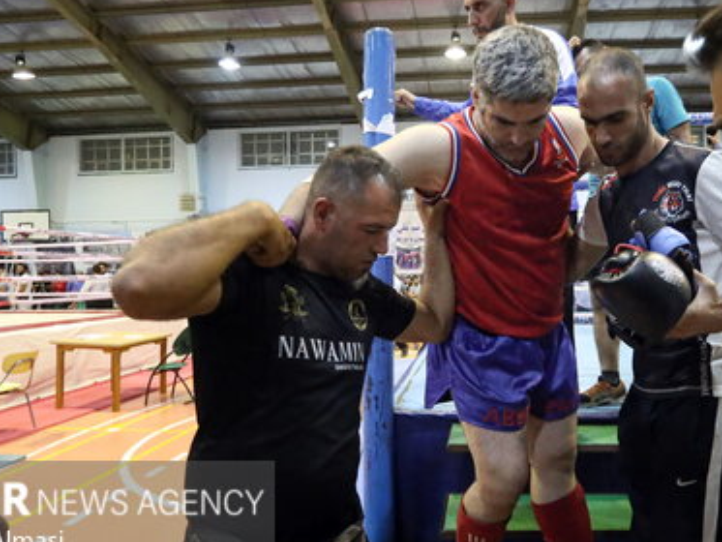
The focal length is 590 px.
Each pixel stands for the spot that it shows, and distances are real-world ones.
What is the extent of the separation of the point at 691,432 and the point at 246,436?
127cm

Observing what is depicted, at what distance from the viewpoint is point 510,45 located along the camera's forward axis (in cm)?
172

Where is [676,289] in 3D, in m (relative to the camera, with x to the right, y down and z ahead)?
(0.72, 0.04, 1.25)

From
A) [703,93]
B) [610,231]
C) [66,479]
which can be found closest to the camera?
[610,231]

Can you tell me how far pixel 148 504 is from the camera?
4.39 m

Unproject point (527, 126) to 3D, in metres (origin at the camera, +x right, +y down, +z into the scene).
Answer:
(0.52, -0.45, 1.79)

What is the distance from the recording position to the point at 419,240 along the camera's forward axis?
7.09 meters

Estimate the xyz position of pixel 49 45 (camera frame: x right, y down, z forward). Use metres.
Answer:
(-6.70, -4.94, 14.11)

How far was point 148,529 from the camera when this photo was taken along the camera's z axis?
13.2 feet

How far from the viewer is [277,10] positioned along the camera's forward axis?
12.3 metres

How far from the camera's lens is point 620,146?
68.8 inches

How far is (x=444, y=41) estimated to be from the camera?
12831 millimetres

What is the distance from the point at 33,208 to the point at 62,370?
1284cm

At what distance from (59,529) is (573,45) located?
14.5ft

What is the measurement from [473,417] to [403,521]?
1.30m

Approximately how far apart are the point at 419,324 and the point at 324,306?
47 centimetres

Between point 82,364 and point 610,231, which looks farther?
point 82,364

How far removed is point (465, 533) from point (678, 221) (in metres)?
1.33

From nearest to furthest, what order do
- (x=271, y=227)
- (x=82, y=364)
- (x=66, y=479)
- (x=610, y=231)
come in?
(x=271, y=227) → (x=610, y=231) → (x=66, y=479) → (x=82, y=364)

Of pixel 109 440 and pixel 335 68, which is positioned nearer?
pixel 109 440

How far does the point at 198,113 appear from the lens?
16.8 meters

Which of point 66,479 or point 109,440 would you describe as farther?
point 109,440

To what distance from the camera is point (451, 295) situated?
2.06m
